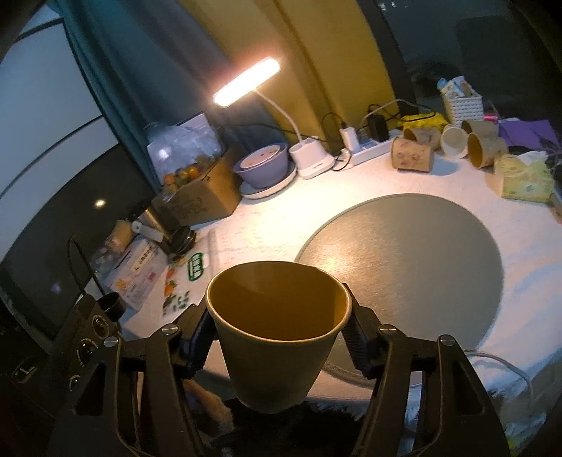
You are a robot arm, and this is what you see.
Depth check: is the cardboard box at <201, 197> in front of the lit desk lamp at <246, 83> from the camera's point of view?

No.

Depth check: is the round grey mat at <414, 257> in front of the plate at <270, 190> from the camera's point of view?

Yes.

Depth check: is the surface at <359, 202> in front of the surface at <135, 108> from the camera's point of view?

Yes.

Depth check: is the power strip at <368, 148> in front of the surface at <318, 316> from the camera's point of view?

No.

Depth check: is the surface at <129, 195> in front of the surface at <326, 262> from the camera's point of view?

No.

